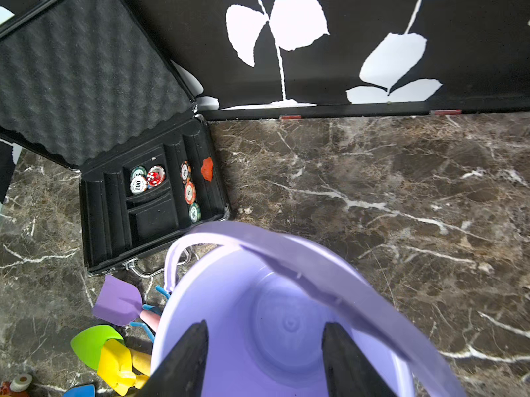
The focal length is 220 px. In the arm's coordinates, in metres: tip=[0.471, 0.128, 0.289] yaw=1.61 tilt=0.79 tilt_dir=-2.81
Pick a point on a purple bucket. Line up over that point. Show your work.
Purple bucket: at (270, 286)
Spot straight below the gripper: (312, 289)
Error right in the picture ≈ -0.065 m
Error up in the picture ≈ 0.005 m
Picture right, in the arm's axes = (cos(yaw), sin(yaw)) = (cos(1.61), sin(1.61)) = (-0.039, 0.999)
Picture up, in the arm's axes = (-sin(yaw), cos(yaw)) = (-0.999, -0.039)
Move = error right × picture right + error up × picture up = -0.065 × (-0.039, 0.999) + 0.005 × (-0.999, -0.039) = (-0.002, -0.065) m
Target = tip + move = (0.471, 0.128) + (-0.002, -0.065) = (0.469, 0.063) m
Length of the move = √((-0.002)² + (-0.065)²) = 0.065 m
Already lined up (within 0.02 m)? 0.065 ≥ 0.02, so no
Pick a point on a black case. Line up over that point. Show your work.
Black case: at (67, 83)
Spot straight below the gripper: (312, 289)
Error right in the picture ≈ -0.329 m
Error up in the picture ≈ 0.275 m
Picture right, in the arm's axes = (cos(yaw), sin(yaw)) = (cos(1.61), sin(1.61)) = (-0.039, 0.999)
Picture up, in the arm's axes = (-sin(yaw), cos(yaw)) = (-0.999, -0.039)
Move = error right × picture right + error up × picture up = -0.329 × (-0.039, 0.999) + 0.275 × (-0.999, -0.039) = (-0.262, -0.339) m
Target = tip + move = (0.471, 0.128) + (-0.262, -0.339) = (0.209, -0.211) m
Length of the move = √((-0.262)² + (-0.339)²) = 0.428 m
Already lined up (within 0.02 m)? 0.428 ≥ 0.02, so no
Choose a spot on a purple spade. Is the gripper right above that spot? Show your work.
Purple spade: at (118, 308)
Spot straight below the gripper: (312, 289)
Error right in the picture ≈ -0.352 m
Error up in the picture ≈ -0.037 m
Picture right, in the arm's axes = (cos(yaw), sin(yaw)) = (cos(1.61), sin(1.61)) = (-0.039, 0.999)
Picture up, in the arm's axes = (-sin(yaw), cos(yaw)) = (-0.999, -0.039)
Move = error right × picture right + error up × picture up = -0.352 × (-0.039, 0.999) + (-0.037) × (-0.999, -0.039) = (0.051, -0.350) m
Target = tip + move = (0.471, 0.128) + (0.051, -0.350) = (0.522, -0.222) m
Length of the move = √(0.051² + (-0.350)²) = 0.354 m
Lined up (within 0.02 m)? 0.354 ≥ 0.02, so no
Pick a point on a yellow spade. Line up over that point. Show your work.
Yellow spade: at (118, 359)
Spot straight below the gripper: (312, 289)
Error right in the picture ≈ -0.319 m
Error up in the picture ≈ -0.108 m
Picture right, in the arm's axes = (cos(yaw), sin(yaw)) = (cos(1.61), sin(1.61)) = (-0.039, 0.999)
Picture up, in the arm's axes = (-sin(yaw), cos(yaw)) = (-0.999, -0.039)
Move = error right × picture right + error up × picture up = -0.319 × (-0.039, 0.999) + (-0.108) × (-0.999, -0.039) = (0.120, -0.314) m
Target = tip + move = (0.471, 0.128) + (0.120, -0.314) = (0.591, -0.186) m
Length of the move = √(0.120² + (-0.314)²) = 0.336 m
Already lined up (within 0.02 m)? 0.336 ≥ 0.02, so no
